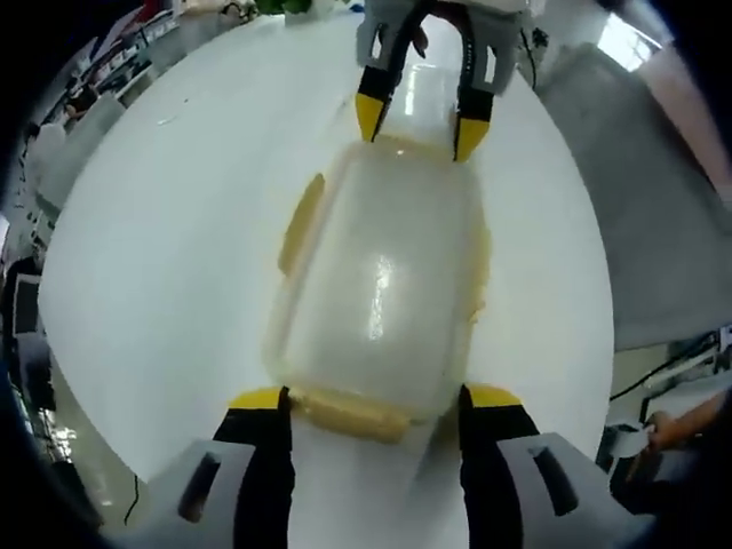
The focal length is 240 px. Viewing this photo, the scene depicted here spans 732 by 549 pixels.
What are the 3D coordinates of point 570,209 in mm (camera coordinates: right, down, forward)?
(186, -61, 167)

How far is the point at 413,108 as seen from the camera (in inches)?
8.01

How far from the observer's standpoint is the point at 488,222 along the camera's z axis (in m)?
0.158

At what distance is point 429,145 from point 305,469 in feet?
0.833

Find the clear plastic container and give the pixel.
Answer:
(378, 292)

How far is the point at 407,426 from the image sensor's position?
0.113 meters

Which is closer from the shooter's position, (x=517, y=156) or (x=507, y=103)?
(x=517, y=156)

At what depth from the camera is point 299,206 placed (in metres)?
0.160

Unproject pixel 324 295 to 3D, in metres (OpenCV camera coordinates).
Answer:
(-0.028, 0.012, 0.137)

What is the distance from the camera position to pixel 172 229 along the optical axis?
0.514 ft

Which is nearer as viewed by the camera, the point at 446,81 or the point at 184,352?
the point at 184,352

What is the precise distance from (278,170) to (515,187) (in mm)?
197

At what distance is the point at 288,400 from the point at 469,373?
100 mm

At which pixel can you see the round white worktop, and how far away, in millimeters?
[172,252], 150 millimeters

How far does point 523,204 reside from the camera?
0.165 metres

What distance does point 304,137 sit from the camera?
0.608 ft

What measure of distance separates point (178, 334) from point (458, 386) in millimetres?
188

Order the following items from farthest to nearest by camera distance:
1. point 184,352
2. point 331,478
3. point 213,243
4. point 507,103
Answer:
point 507,103, point 213,243, point 184,352, point 331,478

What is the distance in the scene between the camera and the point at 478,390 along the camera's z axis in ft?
0.334
